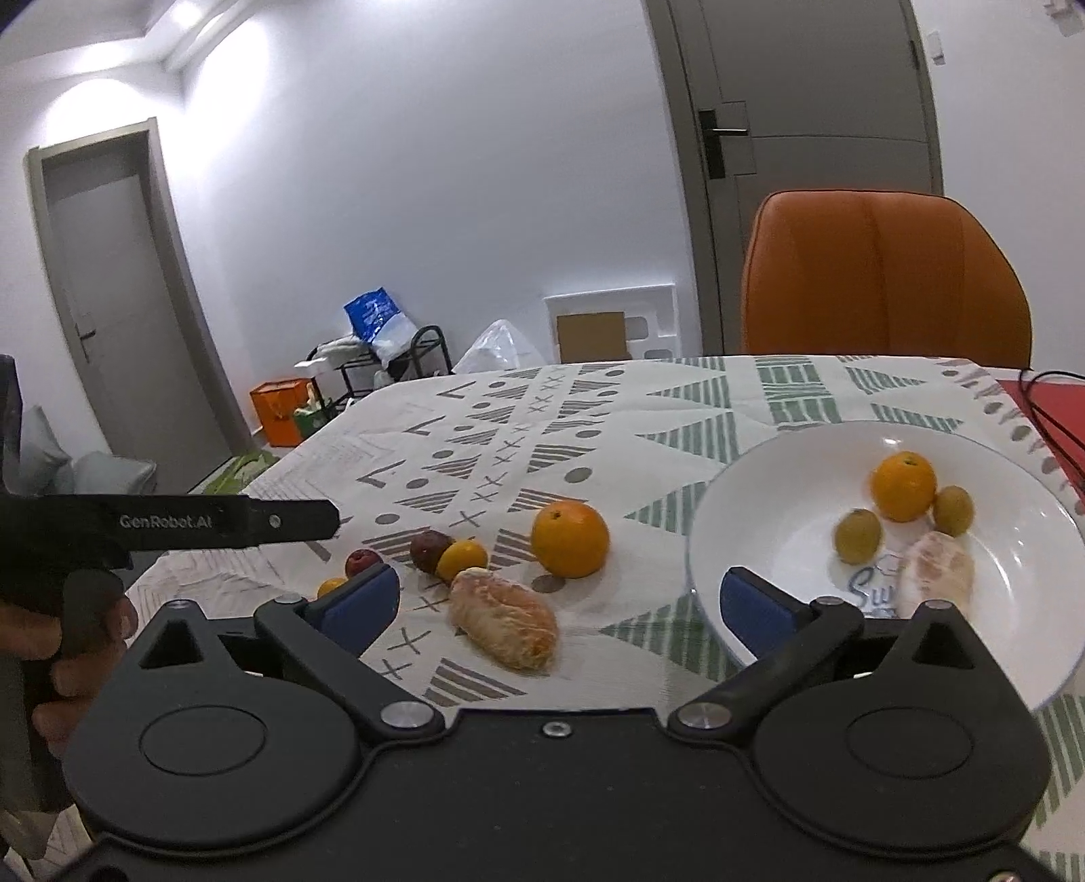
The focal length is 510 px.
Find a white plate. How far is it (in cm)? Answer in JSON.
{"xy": [770, 513], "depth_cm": 24.6}
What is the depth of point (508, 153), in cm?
151.5
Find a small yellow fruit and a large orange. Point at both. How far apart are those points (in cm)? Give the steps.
Small yellow fruit: at (461, 555), depth ~ 26.7 cm
Large orange: at (570, 537), depth ~ 25.1 cm
Offset across the image ~ 6.0 cm
Depth offset = 26.7 - 25.1 = 1.6 cm
Straight-line distance = sqrt(offset across the image**2 + depth offset**2) = sqrt(6.0**2 + 1.6**2) = 6.2 cm
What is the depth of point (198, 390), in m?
2.251
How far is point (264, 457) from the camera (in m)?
2.381
